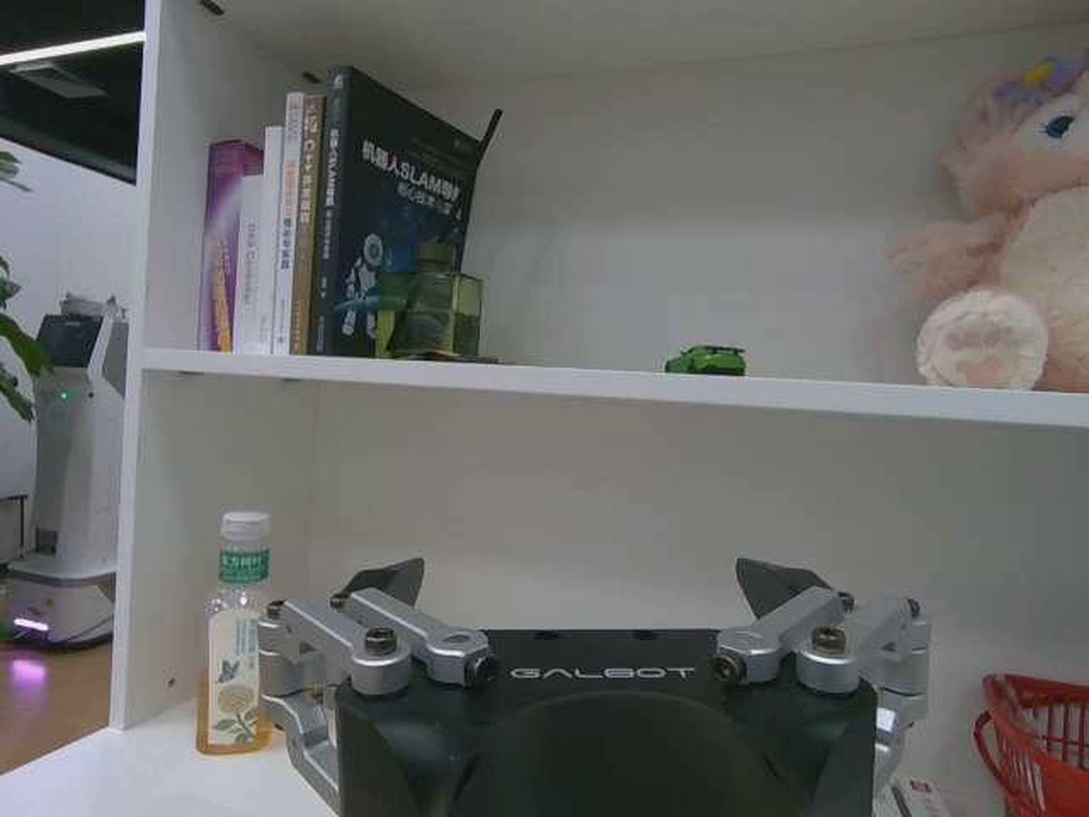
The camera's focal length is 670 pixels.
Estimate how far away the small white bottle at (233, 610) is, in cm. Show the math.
Physical span ~ 20.5 cm
Endpoints: (233, 513), (233, 753)
Span in pixels = 753 - 513 = 240 px
Depth = focal length * physical span / span in pixels = 670 * 20.5 / 240 = 57.2 cm
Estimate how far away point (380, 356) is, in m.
0.638
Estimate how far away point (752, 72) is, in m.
0.641
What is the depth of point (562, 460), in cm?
70.7
